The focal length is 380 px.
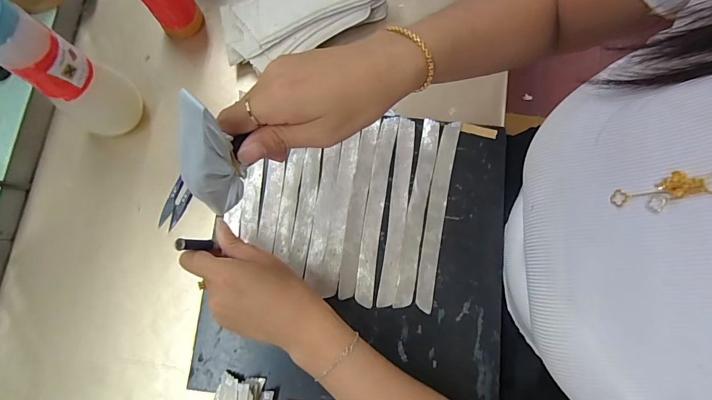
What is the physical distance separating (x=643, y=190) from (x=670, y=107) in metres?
0.045

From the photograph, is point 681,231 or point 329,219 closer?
point 681,231

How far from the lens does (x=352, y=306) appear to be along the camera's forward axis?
14.84 inches

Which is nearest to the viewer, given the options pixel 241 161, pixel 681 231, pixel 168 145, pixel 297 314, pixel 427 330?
pixel 681 231

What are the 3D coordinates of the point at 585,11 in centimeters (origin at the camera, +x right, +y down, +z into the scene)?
(17.8, -14.7, 29.2)

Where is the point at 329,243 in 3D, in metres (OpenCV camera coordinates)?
(-0.028, 0.045, 0.389)

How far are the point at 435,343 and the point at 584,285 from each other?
18.7cm

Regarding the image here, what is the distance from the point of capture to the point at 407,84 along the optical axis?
0.851 feet

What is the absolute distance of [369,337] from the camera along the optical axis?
0.370 metres

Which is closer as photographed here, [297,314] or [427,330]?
[297,314]

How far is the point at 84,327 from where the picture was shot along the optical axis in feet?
1.308

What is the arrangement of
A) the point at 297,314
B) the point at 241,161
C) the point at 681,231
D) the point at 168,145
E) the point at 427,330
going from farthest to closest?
the point at 168,145 → the point at 427,330 → the point at 297,314 → the point at 241,161 → the point at 681,231

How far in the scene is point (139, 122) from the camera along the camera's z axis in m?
0.446

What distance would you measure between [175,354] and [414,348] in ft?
0.814

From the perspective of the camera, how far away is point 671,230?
187 millimetres

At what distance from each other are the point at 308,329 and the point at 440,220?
0.181 metres

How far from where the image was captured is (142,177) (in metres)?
0.431

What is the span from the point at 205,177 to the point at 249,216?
167 mm

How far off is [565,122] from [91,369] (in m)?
0.493

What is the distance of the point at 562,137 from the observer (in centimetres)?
25.3

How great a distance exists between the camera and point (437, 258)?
1.279ft

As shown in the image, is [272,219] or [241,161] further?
[272,219]

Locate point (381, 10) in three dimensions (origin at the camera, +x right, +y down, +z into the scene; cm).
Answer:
(3.0, -22.9, 45.4)
